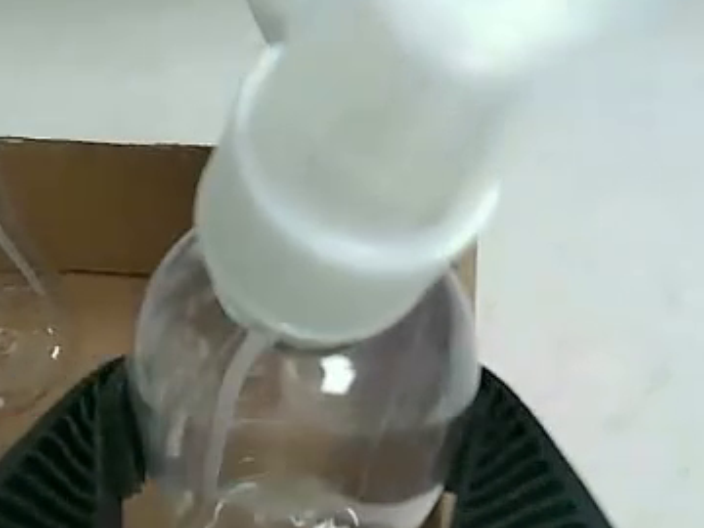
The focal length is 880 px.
What depth does the camera see point (218, 34) at?
Point (218, 34) sits about 346 millimeters away.

Check which of point (521, 155) and point (2, 384) is farther from the camera.
Probably point (521, 155).

how far between point (560, 149) and point (2, 384)
The distance is about 188 millimeters.

How far does the camera sit from point (77, 124)?
I'd say 316 millimeters.

how far apart point (218, 34) and point (521, 155)
I'd say 131 millimeters.

I want the one farther from the camera, point (597, 450) or point (560, 149).
Point (560, 149) is farther.

I'd like the distance from the camera to point (634, 462).
Depth: 223 millimeters.

